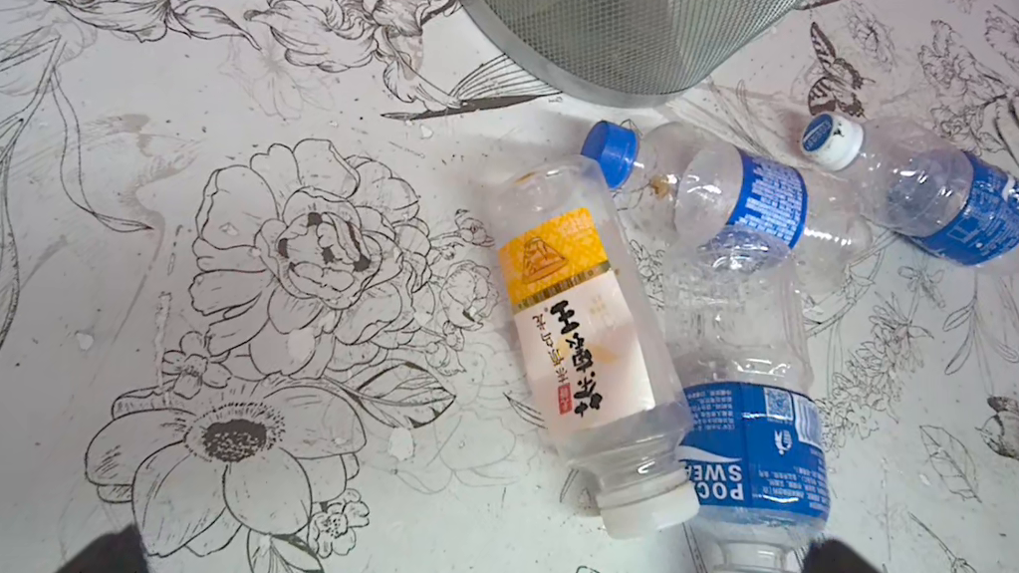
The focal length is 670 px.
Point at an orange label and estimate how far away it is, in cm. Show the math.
Position in the image: (555, 255)
Opposite edges: (505, 279), (598, 236)
Span in the image = sqrt((598 - 505)^2 + (279 - 236)^2) = 102 px
Real span ≈ 4.7 cm
Depth = focal length * real span / span in the image = 670 * 4.7 / 102 = 30.9 cm
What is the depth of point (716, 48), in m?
0.365
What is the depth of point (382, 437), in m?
0.284
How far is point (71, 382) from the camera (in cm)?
25.0
